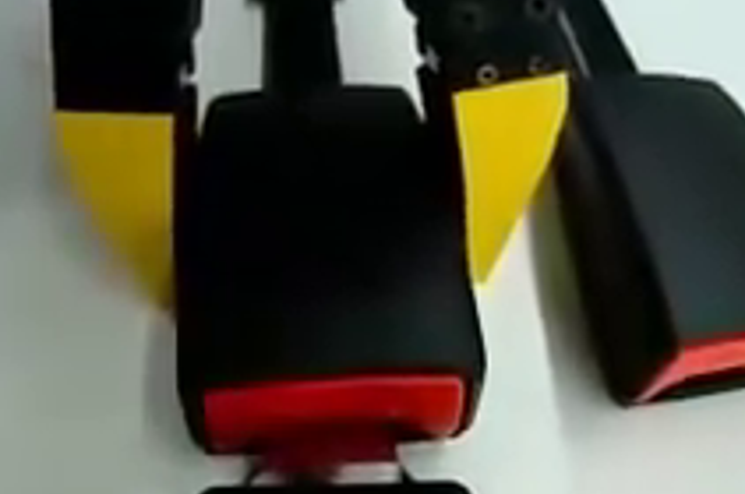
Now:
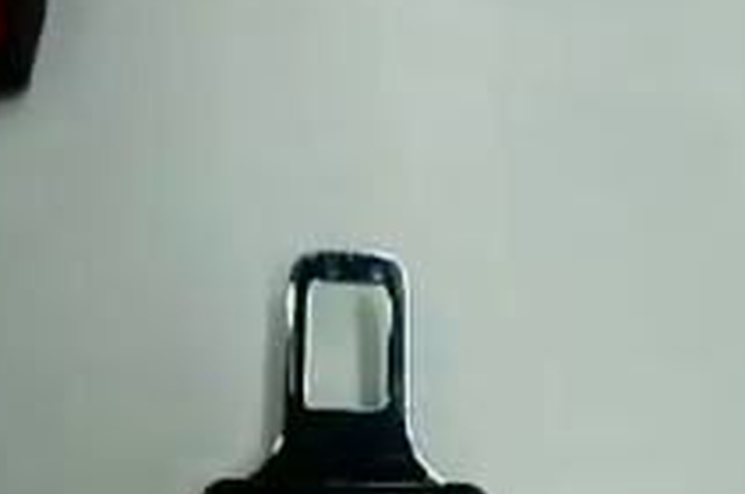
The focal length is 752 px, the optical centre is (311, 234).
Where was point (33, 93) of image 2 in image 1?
out of view
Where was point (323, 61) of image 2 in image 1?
out of view
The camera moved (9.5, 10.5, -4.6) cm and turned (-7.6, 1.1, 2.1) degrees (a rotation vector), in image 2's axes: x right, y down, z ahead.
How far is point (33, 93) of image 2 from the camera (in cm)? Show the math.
Match in image 1: out of view, so can't triangulate
Depth ≈ 17.4 cm
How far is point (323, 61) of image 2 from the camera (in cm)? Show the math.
Match in image 1: out of view, so can't triangulate
Depth ≈ 17.8 cm
